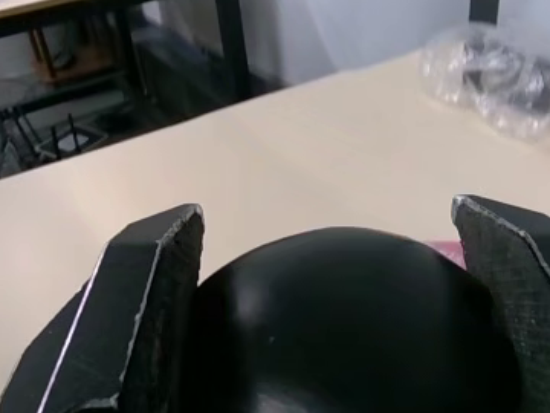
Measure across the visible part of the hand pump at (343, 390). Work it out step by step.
Physical size ≈ 4.2 cm
Edge pixels: (187, 390), (518, 390)
Size in the image = 518 − 187 = 331 px
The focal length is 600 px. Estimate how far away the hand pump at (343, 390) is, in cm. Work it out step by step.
Depth = focal length × physical size / size in the image = 600 × 4.2 / 331 = 7.6 cm
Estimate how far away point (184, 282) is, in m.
0.08
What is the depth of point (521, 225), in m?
0.08
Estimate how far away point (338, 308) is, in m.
0.07
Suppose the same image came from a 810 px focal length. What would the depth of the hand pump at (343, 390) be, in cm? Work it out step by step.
Depth = focal length × physical size / size in the image = 810 × 4.2 / 331 = 10.3 cm
